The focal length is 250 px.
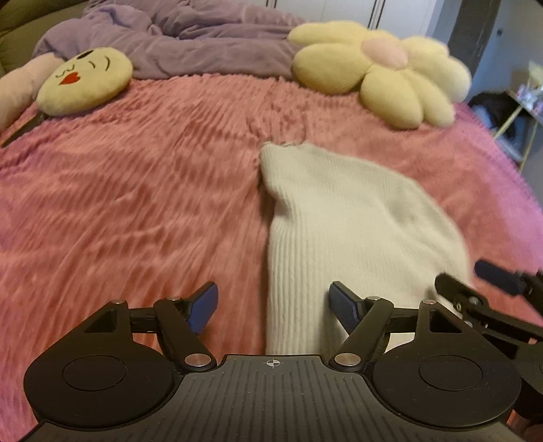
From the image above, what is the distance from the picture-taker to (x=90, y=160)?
11.34 inches

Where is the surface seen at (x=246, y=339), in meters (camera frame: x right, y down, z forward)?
(-0.019, 0.089, 0.182)

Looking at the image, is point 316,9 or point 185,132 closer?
point 185,132

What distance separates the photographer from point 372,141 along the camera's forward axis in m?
0.399

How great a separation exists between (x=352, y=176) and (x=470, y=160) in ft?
1.291

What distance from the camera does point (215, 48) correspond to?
1.688 feet

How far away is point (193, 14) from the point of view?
590 millimetres

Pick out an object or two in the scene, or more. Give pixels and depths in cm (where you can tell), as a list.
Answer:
- yellow flower cushion [380,71]: 48.2 cm
- purple blanket [190,37]
- cream ribbed knit garment [343,221]: 22.5 cm
- small side table [510,121]
- pink bedspread [136,204]: 25.8 cm
- yellow face cushion [85,82]: 35.4 cm

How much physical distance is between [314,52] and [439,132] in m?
0.354

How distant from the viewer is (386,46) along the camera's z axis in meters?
0.524

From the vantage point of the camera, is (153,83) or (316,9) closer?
(153,83)

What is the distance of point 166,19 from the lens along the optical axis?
0.605m

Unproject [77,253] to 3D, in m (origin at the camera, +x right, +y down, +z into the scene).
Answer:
(-0.201, 0.030, 0.205)

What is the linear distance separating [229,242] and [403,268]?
16.2cm

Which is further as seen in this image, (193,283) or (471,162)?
(471,162)

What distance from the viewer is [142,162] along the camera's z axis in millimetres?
296

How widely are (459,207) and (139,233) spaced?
45.2cm

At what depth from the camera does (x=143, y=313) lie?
0.085 m
